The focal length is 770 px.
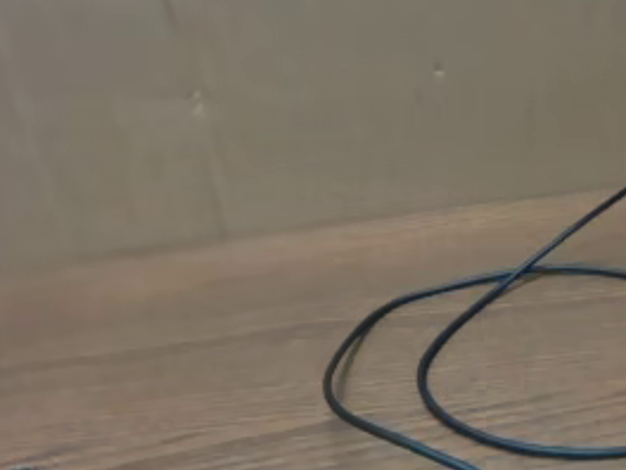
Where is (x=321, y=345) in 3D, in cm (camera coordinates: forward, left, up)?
(48.1, -0.7, -6.8)

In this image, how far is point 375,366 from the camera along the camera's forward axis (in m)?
0.446

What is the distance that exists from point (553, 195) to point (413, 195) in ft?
0.375

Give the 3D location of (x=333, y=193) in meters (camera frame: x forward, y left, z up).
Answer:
(0.642, -0.019, 0.034)

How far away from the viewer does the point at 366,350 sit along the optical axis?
0.464 meters

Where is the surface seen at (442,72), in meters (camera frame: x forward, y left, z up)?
(0.591, -0.101, 0.126)

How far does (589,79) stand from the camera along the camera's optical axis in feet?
1.899

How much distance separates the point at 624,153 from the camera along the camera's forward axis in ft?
1.967

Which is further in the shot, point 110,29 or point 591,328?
point 110,29

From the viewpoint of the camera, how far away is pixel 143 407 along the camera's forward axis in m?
0.465

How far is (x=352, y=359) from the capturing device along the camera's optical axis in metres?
0.459

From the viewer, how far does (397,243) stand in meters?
0.589

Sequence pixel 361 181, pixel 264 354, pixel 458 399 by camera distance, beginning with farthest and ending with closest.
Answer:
1. pixel 361 181
2. pixel 264 354
3. pixel 458 399

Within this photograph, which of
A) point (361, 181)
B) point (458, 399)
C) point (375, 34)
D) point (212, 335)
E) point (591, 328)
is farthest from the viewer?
point (361, 181)

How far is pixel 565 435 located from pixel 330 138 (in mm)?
333

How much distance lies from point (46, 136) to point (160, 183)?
3.82 inches

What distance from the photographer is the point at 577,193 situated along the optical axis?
0.606 meters

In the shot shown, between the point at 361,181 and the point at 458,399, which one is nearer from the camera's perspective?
the point at 458,399

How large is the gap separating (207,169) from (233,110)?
5.6 centimetres

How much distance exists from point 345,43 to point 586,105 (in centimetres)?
19.6

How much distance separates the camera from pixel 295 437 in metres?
0.405

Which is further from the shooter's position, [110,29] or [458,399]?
[110,29]

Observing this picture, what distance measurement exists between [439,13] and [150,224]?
298 millimetres
